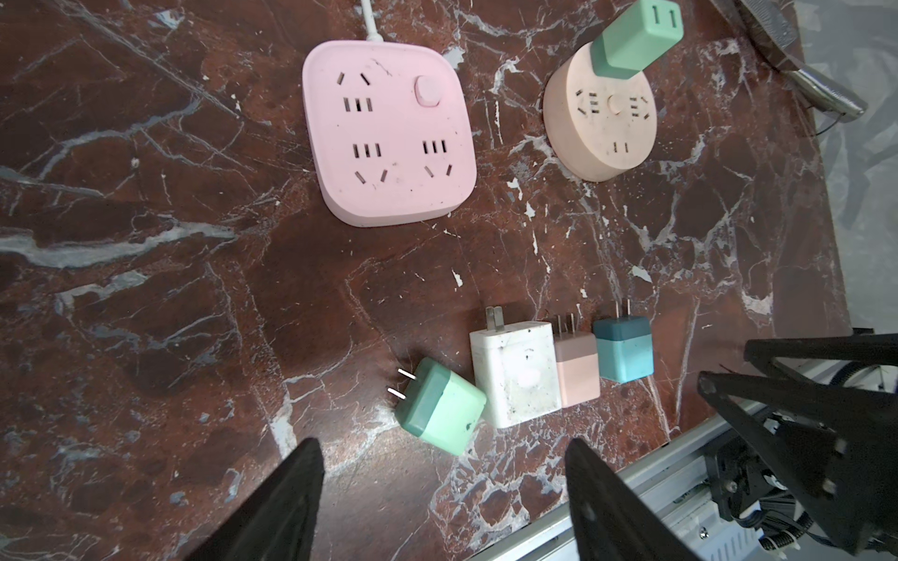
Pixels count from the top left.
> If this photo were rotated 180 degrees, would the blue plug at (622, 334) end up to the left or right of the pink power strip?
Left.
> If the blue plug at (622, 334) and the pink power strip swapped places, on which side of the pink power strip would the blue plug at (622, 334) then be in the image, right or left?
Left.
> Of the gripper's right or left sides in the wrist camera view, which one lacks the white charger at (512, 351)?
Left.
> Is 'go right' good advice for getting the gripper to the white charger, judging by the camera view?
Yes.
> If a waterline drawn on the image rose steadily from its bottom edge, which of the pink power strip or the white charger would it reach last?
The pink power strip.
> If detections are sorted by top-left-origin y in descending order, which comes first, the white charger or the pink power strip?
The white charger.
